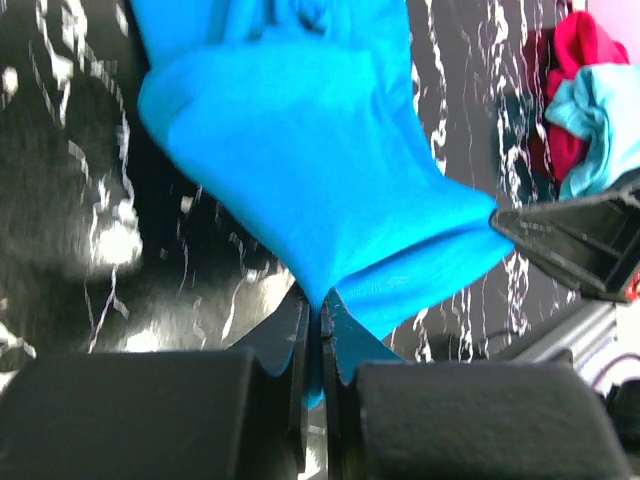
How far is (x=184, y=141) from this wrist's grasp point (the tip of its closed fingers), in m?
0.08

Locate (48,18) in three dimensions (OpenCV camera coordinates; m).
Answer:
(-0.122, -0.101, 0.173)

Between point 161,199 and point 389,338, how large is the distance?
0.16 m

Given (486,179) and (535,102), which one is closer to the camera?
(486,179)

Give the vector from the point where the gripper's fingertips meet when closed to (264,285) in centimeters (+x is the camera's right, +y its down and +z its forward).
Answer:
(-3.3, 0.7, 9.3)

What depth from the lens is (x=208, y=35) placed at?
201mm

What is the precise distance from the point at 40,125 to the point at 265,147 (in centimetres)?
10.0

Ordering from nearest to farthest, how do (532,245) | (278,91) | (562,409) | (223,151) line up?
1. (562,409)
2. (223,151)
3. (278,91)
4. (532,245)

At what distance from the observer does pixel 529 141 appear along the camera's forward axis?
455mm

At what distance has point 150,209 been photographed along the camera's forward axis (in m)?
0.20

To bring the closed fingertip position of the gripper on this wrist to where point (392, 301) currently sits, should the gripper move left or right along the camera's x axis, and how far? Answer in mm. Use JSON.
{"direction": "right", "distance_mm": 37}

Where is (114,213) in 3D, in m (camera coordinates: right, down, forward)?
(-0.102, -0.015, 0.190)

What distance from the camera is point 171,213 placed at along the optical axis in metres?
0.21

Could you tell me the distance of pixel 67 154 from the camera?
7.00 inches

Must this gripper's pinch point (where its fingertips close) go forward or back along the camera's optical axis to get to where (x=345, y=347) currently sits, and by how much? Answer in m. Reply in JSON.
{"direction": "back", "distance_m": 0.065}

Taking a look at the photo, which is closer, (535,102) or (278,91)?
(278,91)

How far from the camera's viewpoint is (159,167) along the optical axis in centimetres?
20.3

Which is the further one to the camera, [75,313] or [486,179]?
[486,179]

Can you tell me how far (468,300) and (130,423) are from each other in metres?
0.39

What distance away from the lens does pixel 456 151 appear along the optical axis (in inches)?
14.36

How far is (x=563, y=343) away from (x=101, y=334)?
557 mm

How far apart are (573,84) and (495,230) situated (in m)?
0.32

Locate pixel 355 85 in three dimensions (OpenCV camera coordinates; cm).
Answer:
(2.1, -9.8, 24.1)

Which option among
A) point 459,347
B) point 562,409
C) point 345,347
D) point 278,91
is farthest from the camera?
point 459,347

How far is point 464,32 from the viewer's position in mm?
371

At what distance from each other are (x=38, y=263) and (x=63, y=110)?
7.0cm

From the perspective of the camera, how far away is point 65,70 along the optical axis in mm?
177
